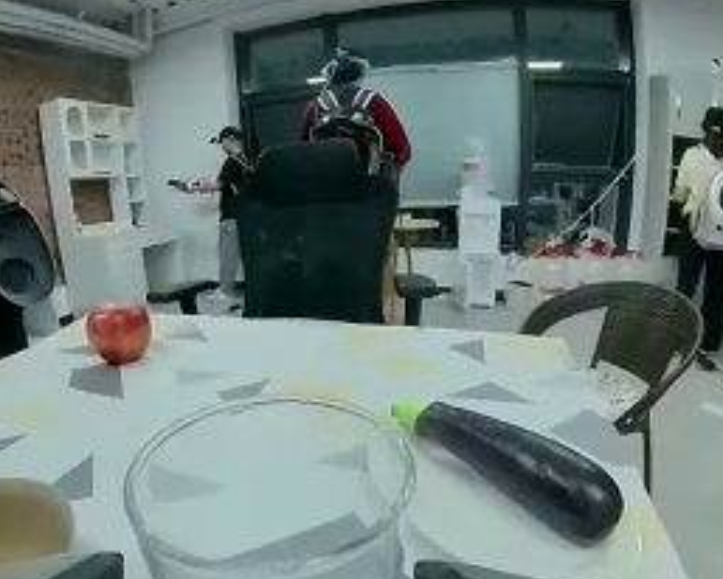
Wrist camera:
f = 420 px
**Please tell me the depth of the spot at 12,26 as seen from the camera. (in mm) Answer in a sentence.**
Seen from the camera, the spot at 12,26 lies at a depth of 2378 millimeters.

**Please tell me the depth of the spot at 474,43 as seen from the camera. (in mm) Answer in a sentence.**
Seen from the camera, the spot at 474,43 lies at a depth of 3478 millimeters.

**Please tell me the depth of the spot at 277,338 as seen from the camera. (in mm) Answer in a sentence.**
Seen from the camera, the spot at 277,338 lies at a depth of 530 millimeters.

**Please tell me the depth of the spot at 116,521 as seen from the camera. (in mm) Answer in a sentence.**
Seen from the camera, the spot at 116,521 lies at a depth of 205 millimeters.

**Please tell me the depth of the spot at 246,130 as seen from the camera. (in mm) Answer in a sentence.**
Seen from the camera, the spot at 246,130 lies at a depth of 4041 millimeters.

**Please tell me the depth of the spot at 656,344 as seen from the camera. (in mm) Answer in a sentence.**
Seen from the camera, the spot at 656,344 lies at a depth of 1103 millimeters.

